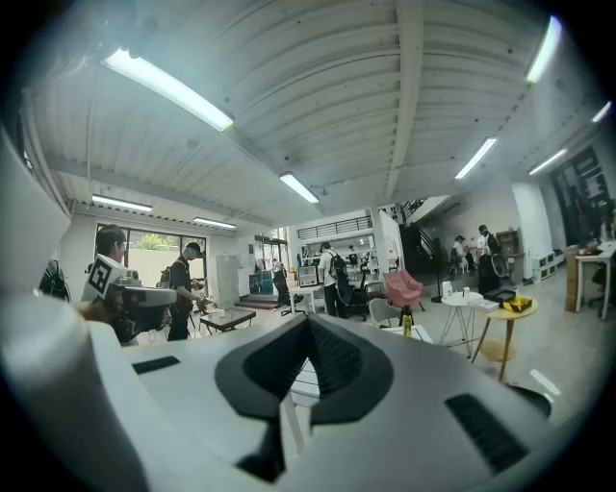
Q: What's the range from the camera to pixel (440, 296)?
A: 2.50 m
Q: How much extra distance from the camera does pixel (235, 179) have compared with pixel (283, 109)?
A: 1.11 m
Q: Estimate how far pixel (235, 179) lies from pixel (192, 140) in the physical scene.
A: 1.03 m
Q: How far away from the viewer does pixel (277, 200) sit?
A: 3.36 m
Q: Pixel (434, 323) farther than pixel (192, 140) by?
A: 0.47 m
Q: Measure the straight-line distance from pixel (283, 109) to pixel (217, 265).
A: 4.63 m
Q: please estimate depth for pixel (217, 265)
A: 4.27 m
